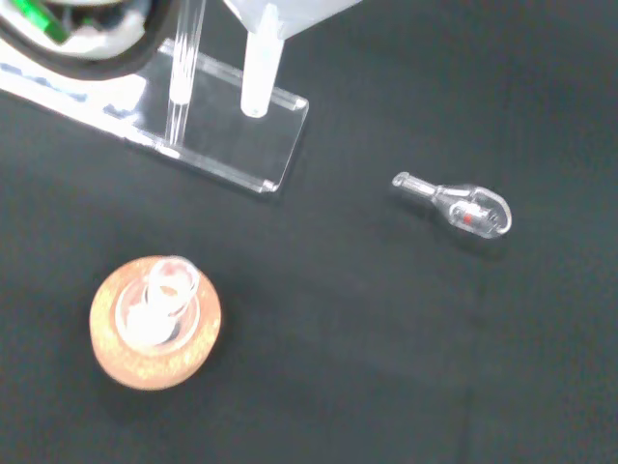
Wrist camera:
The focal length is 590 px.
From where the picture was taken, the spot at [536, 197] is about 0.549 m away.
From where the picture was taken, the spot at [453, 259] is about 0.492 m away.
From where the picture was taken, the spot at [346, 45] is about 0.563 m away.
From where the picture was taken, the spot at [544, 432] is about 0.449 m away.
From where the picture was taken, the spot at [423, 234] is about 0.495 m away.
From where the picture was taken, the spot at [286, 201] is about 0.470 m away.
